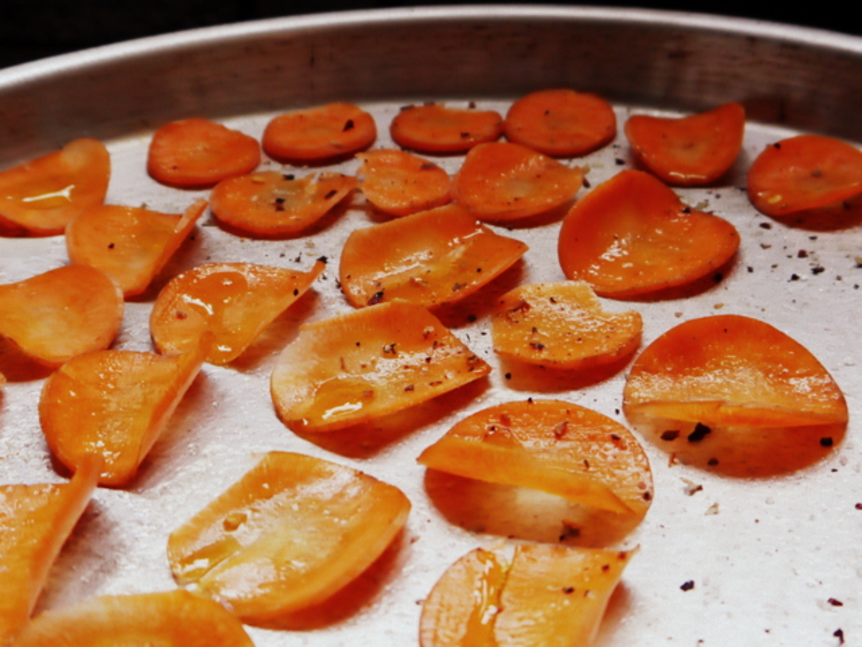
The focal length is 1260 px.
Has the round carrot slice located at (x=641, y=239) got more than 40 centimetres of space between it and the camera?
no
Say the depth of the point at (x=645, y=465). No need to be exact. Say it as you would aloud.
twenty-four centimetres
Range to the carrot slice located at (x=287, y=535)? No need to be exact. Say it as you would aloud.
twenty-three centimetres
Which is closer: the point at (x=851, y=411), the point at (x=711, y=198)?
the point at (x=851, y=411)
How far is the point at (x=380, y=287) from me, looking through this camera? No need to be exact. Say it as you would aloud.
twenty-eight centimetres
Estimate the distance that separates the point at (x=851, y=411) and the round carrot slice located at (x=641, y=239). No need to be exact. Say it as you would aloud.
six centimetres
